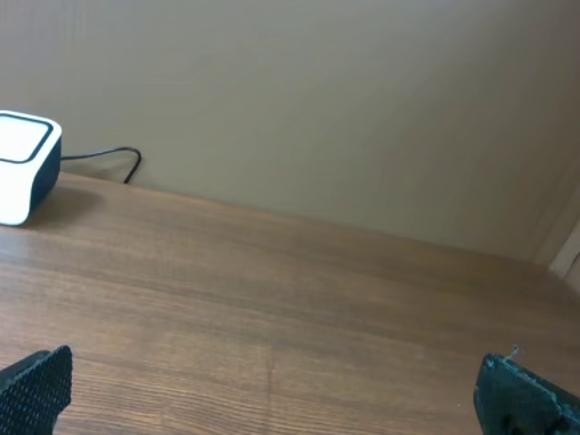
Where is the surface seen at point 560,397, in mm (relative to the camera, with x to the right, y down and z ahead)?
(45, 30, 74)

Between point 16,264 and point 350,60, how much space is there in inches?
17.94

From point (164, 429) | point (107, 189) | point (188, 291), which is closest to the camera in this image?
point (164, 429)

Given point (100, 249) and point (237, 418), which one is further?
point (100, 249)

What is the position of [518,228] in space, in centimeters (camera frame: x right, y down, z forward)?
(36.1, 1.7, 70.0)

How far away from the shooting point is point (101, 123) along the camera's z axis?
0.575 metres

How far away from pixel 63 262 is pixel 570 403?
0.436m

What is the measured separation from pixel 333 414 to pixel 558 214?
552 mm

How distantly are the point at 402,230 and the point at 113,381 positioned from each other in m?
0.494

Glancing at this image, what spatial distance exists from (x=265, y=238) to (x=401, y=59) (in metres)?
0.297

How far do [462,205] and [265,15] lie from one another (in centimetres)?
40.1

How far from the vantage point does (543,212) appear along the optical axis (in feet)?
2.267

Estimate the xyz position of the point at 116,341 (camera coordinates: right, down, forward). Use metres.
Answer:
(-0.141, 0.100, 0.342)

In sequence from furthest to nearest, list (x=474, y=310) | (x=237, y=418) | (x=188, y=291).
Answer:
(x=474, y=310), (x=188, y=291), (x=237, y=418)

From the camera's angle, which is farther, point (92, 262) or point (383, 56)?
point (383, 56)

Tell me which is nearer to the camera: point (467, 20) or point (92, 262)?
point (92, 262)

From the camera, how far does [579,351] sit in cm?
51.1

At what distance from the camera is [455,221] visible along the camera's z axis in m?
0.686

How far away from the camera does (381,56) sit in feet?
1.871

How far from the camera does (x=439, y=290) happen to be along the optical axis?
560 mm

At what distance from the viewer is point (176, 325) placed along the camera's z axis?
0.378 m

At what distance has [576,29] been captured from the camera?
0.579 meters

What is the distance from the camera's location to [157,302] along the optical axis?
39.7 cm
